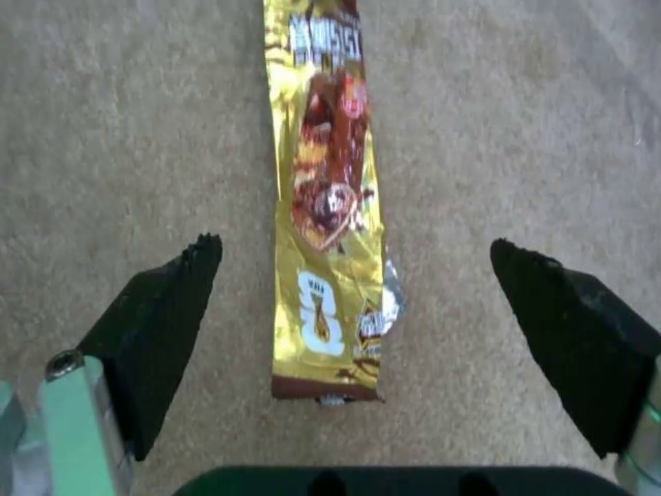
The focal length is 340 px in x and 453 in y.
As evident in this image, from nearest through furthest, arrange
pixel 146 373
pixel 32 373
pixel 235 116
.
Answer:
pixel 146 373 → pixel 32 373 → pixel 235 116

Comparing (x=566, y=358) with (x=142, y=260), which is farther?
(x=142, y=260)

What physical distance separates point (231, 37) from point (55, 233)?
5.10 inches

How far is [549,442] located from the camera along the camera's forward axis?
220 mm

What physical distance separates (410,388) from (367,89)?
0.151 metres

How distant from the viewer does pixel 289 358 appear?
0.550 ft

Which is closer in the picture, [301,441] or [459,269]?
[301,441]

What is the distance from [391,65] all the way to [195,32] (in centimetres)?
13.3

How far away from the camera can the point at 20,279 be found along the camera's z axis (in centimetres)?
16.0

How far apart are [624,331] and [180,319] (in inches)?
4.28

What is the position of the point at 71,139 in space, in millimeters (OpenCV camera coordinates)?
(-138, -44, 178)

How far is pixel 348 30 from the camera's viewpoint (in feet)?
0.708

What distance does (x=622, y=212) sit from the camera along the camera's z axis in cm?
27.9

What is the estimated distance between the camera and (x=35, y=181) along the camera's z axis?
17.0 centimetres

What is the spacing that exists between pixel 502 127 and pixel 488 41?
0.059 meters

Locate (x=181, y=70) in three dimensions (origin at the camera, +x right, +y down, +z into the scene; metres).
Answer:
(-0.090, -0.080, 0.201)

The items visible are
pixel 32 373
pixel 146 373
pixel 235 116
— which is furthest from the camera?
pixel 235 116

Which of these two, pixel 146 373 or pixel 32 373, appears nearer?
pixel 146 373

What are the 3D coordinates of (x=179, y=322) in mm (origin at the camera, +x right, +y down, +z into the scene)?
(-41, 15, 90)

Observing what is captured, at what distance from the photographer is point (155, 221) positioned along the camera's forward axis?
18.1cm

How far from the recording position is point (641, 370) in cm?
7.2

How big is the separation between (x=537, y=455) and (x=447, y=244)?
0.117 metres

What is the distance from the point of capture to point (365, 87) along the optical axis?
21.3 centimetres
